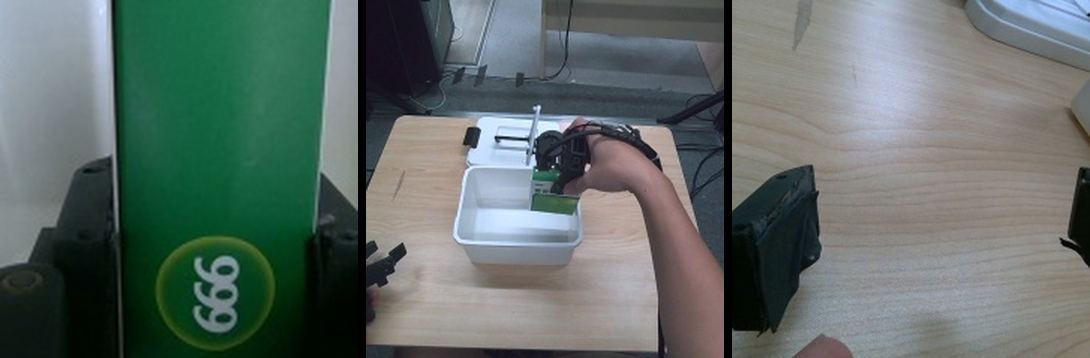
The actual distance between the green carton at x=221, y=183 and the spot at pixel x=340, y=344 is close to 3.2 cm.
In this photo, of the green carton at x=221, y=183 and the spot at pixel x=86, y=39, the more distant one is the spot at pixel x=86, y=39.
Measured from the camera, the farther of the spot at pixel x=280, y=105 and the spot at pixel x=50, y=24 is the spot at pixel x=50, y=24.
